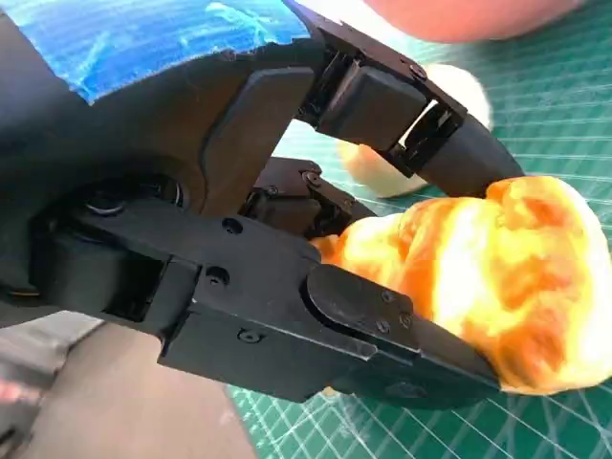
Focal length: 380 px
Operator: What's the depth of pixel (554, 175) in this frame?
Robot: 0.143 metres.
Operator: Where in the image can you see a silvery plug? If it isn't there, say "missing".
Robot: missing
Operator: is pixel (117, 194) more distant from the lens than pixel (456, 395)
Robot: No.
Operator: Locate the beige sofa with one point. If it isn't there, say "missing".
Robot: missing
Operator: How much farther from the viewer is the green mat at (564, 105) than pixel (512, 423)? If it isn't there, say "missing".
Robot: 0.056 metres.
